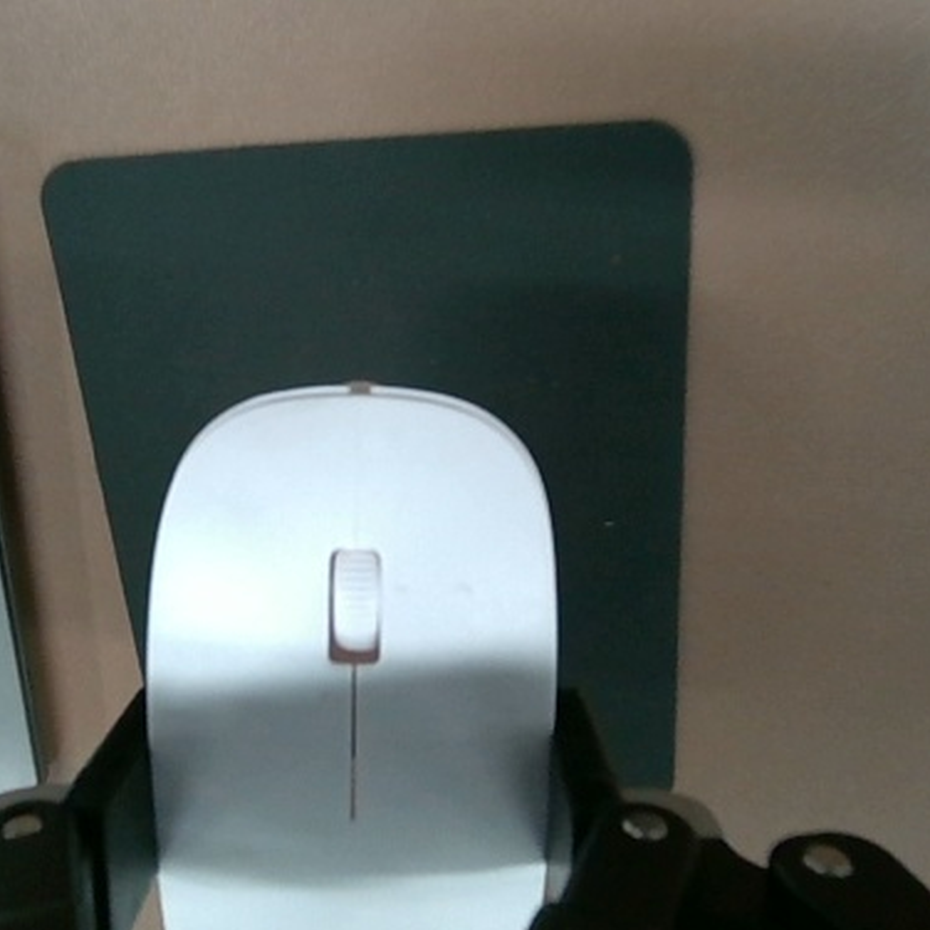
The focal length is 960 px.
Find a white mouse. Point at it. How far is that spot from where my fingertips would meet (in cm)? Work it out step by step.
Where the fingertips would meet: at (358, 766), depth ~ 16.4 cm
White mouse: at (352, 622), depth ~ 12.7 cm
Ahead = object depth - fingertip depth = 12.7 - 16.4 = -3.7 cm
Right of the fingertips ~ 0.2 cm
Down from the fingertips ~ -3.3 cm
Distance = sqrt(ahead**2 + right**2 + down**2) = sqrt((-3.7)**2 + 0.2**2 + (-3.3)**2) = 5.0 cm
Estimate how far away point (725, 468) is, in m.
0.257
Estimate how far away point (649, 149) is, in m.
0.227
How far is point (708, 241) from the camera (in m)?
0.235
